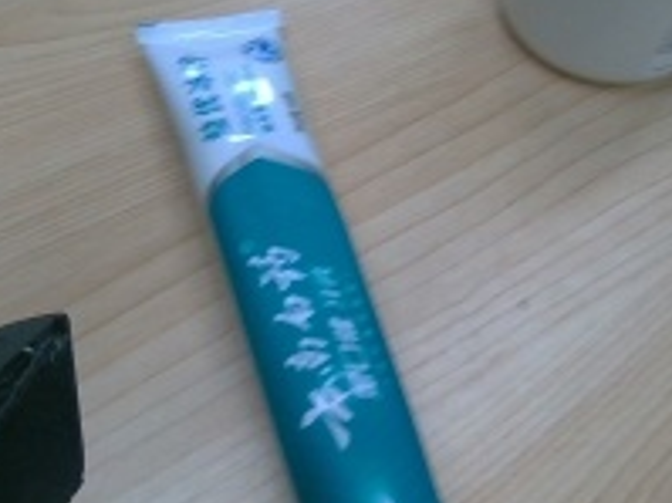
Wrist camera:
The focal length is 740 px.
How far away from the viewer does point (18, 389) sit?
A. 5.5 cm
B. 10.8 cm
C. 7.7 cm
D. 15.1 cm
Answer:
C
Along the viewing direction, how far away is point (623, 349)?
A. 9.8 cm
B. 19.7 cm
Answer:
B
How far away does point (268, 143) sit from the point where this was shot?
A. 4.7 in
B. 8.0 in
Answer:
B
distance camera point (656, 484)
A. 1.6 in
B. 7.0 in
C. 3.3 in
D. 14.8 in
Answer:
B
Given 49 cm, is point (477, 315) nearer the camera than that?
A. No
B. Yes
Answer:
B
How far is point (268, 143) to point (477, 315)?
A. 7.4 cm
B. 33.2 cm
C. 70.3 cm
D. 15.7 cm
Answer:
A
